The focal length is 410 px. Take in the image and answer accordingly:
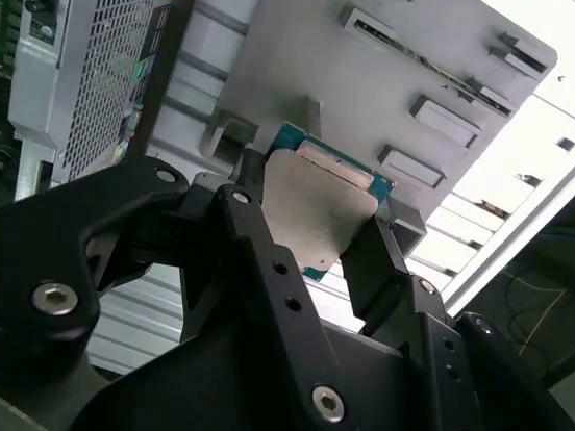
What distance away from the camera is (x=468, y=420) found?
2.97 inches

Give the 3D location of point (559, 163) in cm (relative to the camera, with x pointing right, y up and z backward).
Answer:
(24.0, 4.5, -36.1)

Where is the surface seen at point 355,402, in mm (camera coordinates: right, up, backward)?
(11, -30, -66)

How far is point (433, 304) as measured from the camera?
116mm

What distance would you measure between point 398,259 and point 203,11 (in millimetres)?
261

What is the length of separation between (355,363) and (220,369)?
0.030 metres

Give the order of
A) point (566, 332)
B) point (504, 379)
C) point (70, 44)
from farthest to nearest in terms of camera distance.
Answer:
point (566, 332) → point (70, 44) → point (504, 379)

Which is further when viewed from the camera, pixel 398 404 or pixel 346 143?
pixel 346 143

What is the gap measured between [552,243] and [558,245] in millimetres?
24

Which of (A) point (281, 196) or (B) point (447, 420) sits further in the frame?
(A) point (281, 196)

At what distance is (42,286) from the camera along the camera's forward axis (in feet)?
0.206

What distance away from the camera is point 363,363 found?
8.5 cm

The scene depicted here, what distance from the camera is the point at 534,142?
1.157 feet

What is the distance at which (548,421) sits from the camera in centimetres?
8.8

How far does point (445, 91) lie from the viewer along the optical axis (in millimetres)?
327

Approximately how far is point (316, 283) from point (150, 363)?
38.3cm

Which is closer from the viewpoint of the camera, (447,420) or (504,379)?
(447,420)

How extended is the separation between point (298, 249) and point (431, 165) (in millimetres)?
239

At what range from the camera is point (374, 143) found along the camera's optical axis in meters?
0.351

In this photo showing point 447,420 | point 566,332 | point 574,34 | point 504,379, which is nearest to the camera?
point 447,420

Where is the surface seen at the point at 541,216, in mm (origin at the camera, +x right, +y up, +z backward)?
(239, -1, -387)

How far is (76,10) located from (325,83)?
0.660ft

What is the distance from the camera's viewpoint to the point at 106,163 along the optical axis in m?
0.308
